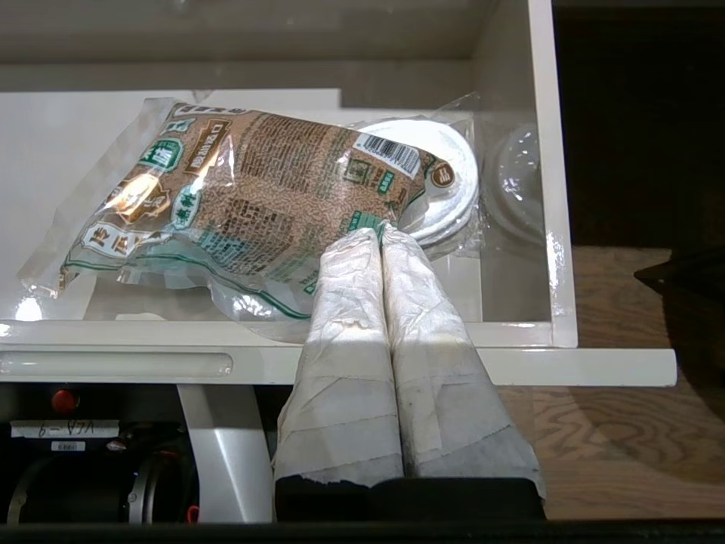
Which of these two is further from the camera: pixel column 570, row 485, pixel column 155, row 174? pixel column 570, row 485
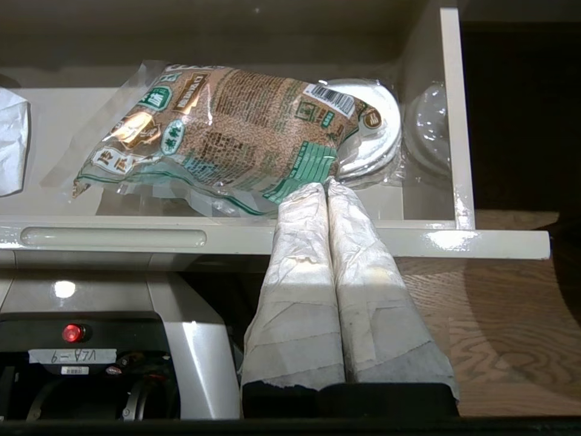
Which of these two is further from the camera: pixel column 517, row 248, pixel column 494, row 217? pixel column 494, row 217
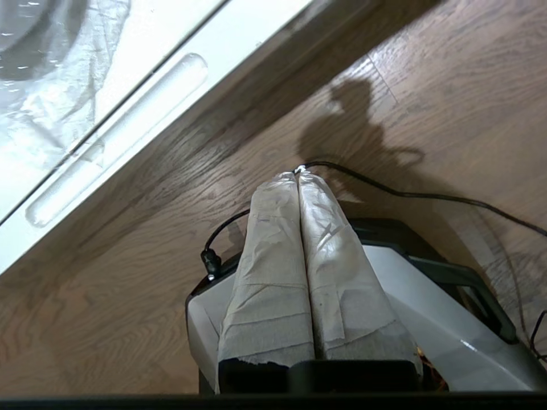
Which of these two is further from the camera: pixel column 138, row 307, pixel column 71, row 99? pixel column 138, row 307
